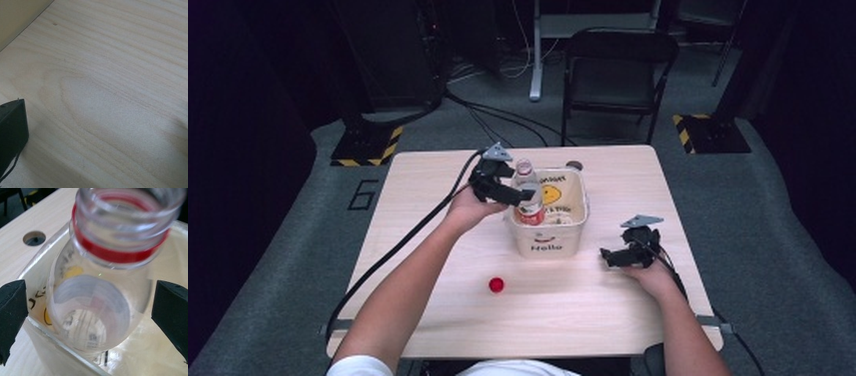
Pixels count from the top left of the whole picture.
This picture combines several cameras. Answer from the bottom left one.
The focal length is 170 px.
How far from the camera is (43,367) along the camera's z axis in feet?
0.73

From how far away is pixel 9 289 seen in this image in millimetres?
80

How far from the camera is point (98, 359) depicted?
0.758 feet

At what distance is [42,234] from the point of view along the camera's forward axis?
0.37 m

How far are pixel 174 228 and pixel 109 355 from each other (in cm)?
17.4

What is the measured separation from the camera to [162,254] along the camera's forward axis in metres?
0.21

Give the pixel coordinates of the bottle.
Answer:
[98,305]

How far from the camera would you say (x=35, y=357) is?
9.01 inches

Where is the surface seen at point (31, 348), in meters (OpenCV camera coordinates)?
(-0.090, 0.095, 0.235)

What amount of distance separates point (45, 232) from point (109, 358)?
288mm

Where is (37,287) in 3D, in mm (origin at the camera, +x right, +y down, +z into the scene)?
(-52, 5, 153)

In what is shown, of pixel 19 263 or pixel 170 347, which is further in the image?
pixel 19 263

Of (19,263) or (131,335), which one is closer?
(131,335)

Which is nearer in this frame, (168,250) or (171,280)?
(168,250)

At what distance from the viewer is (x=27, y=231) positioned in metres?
0.37

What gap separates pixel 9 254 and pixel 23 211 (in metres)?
1.26

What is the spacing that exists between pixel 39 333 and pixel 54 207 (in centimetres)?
38.9

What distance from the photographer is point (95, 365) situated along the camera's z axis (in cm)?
10.1
